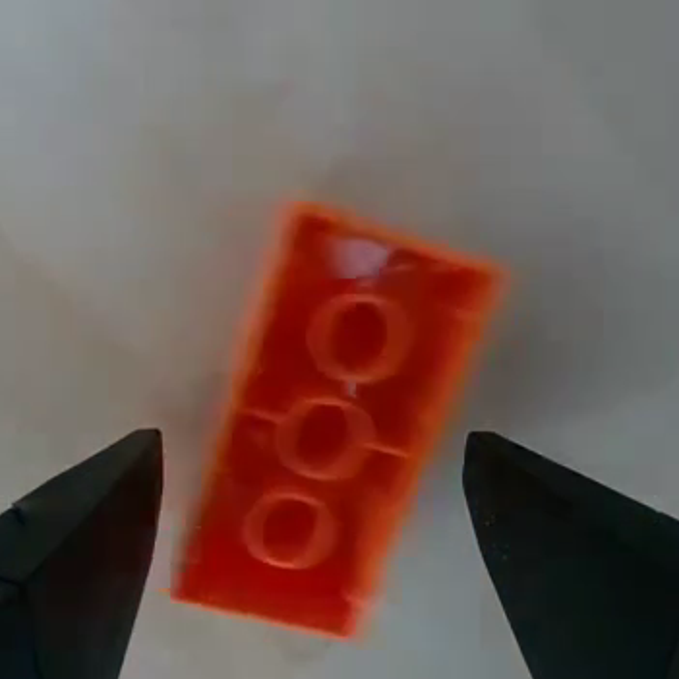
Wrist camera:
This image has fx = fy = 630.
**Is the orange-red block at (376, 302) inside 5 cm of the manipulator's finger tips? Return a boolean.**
true

